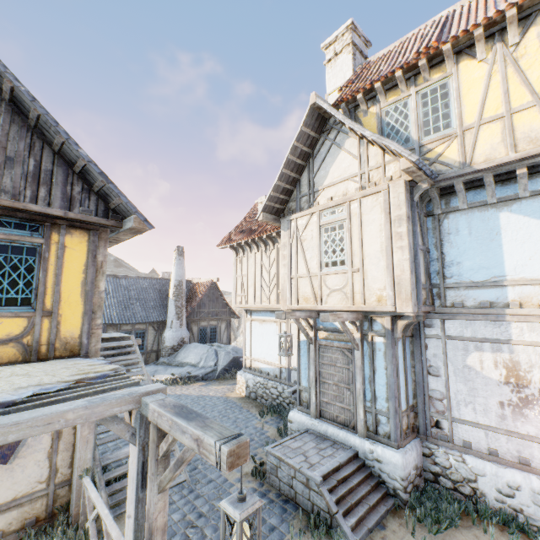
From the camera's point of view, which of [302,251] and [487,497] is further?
[302,251]

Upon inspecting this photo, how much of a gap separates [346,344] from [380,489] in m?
3.05

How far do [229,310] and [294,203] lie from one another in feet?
46.7

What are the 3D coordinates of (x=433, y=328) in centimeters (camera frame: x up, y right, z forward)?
(-141, 393, 650)

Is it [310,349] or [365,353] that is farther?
[310,349]

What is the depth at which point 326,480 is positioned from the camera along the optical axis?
5.48 meters

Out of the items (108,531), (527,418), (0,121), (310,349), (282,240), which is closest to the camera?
(108,531)

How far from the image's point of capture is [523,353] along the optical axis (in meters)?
5.39

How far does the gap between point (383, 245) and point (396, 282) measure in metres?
0.92

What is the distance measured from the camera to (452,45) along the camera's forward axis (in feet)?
19.8

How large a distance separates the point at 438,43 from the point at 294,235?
5660 millimetres

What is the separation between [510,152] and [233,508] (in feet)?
24.0

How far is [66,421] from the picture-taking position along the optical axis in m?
2.94

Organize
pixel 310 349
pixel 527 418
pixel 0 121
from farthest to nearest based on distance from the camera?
pixel 310 349 > pixel 527 418 > pixel 0 121

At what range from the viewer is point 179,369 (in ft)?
51.1

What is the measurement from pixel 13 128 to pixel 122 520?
25.4ft

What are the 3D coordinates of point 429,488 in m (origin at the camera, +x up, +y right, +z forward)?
(-4.71, 3.42, 5.80)

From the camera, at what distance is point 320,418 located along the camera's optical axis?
7.46 metres

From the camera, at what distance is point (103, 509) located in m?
4.32

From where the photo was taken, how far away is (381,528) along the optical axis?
16.6ft

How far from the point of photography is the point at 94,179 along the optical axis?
5594 mm

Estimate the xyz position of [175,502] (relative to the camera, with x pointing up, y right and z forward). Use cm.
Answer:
(-493, -201, 573)

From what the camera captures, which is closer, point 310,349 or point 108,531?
point 108,531
